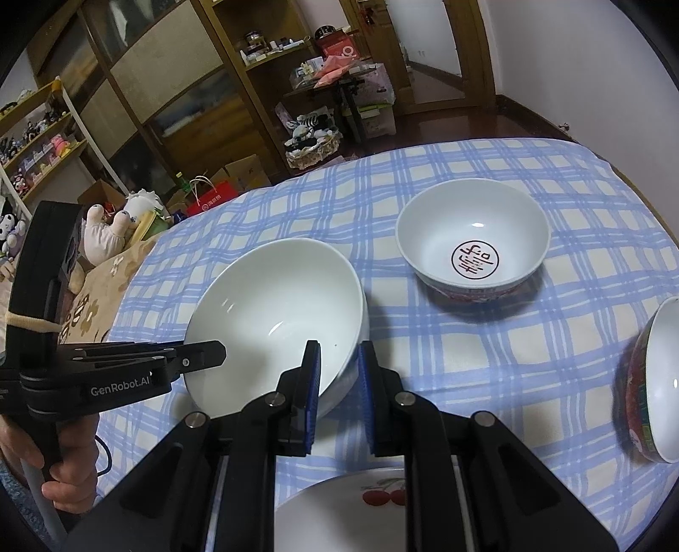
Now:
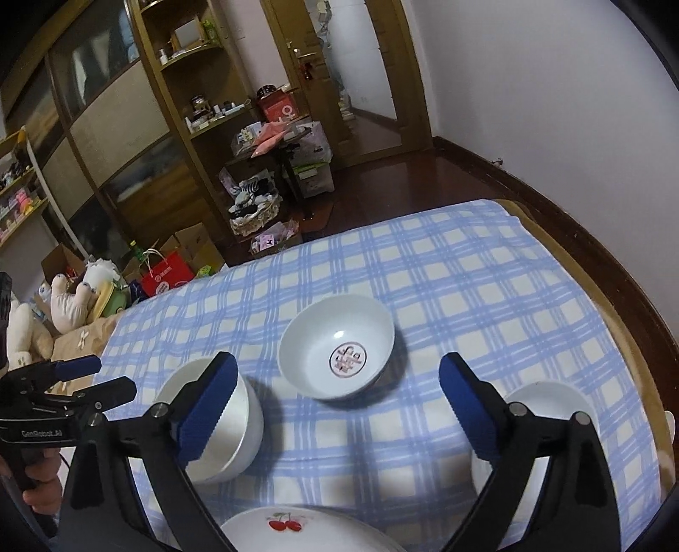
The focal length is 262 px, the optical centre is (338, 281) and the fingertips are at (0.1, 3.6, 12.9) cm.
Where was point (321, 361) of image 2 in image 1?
[443, 258]
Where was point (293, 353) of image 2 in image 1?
[410, 240]
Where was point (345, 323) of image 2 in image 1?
[472, 216]
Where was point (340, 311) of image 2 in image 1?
[467, 201]
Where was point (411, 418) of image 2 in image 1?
[555, 336]
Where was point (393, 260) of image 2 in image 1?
[503, 170]
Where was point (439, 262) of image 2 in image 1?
[550, 179]
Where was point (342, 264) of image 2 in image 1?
[447, 167]
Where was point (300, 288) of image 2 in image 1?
[398, 186]
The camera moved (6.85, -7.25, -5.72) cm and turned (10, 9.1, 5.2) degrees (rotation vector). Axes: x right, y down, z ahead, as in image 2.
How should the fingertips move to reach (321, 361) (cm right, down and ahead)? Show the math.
Match in image 1: (443, 258)
Lens distortion: small
With the camera's turn undone = (443, 258) rotated by (-10, -9.1, -5.2) degrees = (397, 297)
Parallax in x = 397 - 321 = 76 px
Pixels from centre = 397 - 338 = 59 px
Depth = (focal length * move right - pixels from centre * move ahead) / parallax = (262 * 6.85 - 59 * (-5.72)) / 76 = (1794.7 - (-337.48)) / 76 = 2132.18 / 76 = 28.1 cm
Right of the camera: about -1.9 cm
Down from the camera: about 8.9 cm
Offset = (right, down, depth) - fingertips = (-1.9, 8.9, 28.1) - (0.1, 3.6, 12.9) = (-2.0, 5.3, 15.2) cm
Between the fingers? no
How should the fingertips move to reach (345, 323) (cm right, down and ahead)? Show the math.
Match in image 1: (472, 216)
Lens distortion: too large to triangulate
Depth: about 28.1 cm
Right of the camera = (x - centre x) * depth / focal length = (345 - 338) * 28.1 / 262 = 0.8 cm
Down from the camera = (y - centre y) * depth / focal length = (323 - 281) * 28.1 / 262 = 4.5 cm
Offset = (right, down, depth) - fingertips = (0.8, 4.5, 28.1) - (0.1, 3.6, 12.9) = (0.7, 0.9, 15.2) cm
Between the fingers? no
